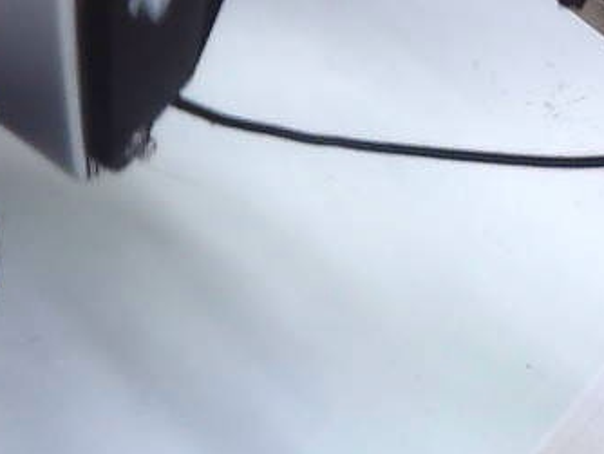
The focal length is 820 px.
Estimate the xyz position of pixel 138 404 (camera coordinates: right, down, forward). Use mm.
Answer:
(-56, 61, 278)

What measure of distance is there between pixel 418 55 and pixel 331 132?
0.09 metres

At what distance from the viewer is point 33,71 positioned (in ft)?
0.45

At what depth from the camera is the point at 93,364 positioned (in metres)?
0.28

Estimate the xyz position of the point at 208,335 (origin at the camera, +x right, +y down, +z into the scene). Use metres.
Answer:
(-0.035, 0.041, 0.304)

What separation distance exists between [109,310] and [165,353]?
26 mm

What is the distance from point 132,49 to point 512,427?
24.5 cm

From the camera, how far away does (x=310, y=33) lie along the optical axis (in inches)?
17.02

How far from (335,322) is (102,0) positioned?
219mm

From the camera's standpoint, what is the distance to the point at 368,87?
0.42m

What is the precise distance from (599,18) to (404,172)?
334mm

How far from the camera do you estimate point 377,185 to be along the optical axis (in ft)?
1.25

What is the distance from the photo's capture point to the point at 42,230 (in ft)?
1.01

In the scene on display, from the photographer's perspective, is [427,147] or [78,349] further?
[427,147]

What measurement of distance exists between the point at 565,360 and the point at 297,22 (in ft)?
0.71

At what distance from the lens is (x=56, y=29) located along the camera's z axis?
0.13 meters

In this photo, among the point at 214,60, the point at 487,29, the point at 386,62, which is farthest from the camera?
the point at 487,29

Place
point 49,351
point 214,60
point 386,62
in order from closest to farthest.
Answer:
point 49,351 → point 214,60 → point 386,62

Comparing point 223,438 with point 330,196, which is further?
point 330,196

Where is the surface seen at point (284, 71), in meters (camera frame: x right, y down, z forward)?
(-0.009, -0.077, 0.408)

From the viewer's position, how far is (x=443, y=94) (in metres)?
0.44

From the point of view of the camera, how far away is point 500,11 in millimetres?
502

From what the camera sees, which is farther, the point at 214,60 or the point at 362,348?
the point at 214,60
